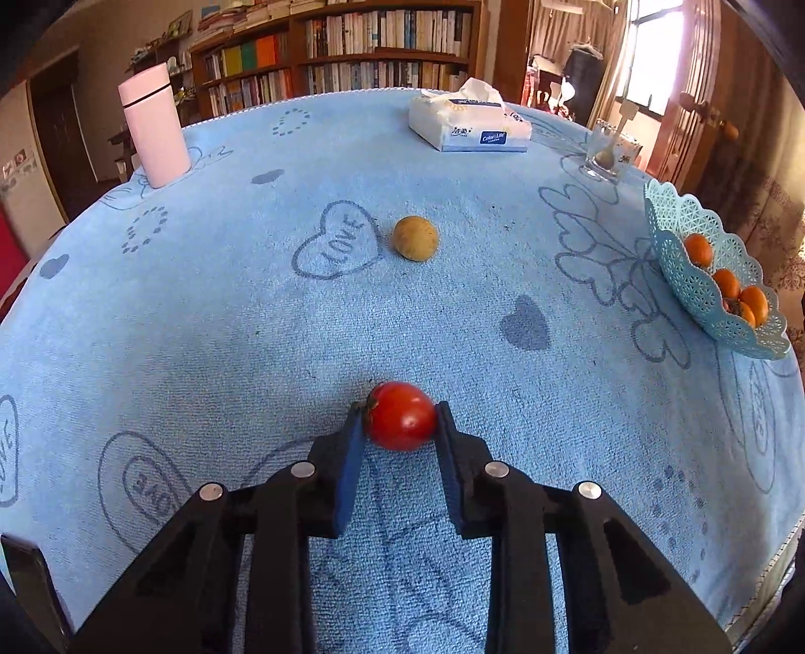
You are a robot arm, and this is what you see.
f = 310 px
**Question:** Can you tell how far the tan round fruit located at <415, 238> is from the camera (meters)? Digits only.
**Answer:** 0.173

**Question:** Width of the tan round fruit located at <415, 238> please. Use meters. Digits only.
**Answer:** 0.029

**Question:** Can you measure the blue tablecloth located at <202, 327> to the tan round fruit located at <415, 238> (meters)? Digits only.
**Answer:** 0.133

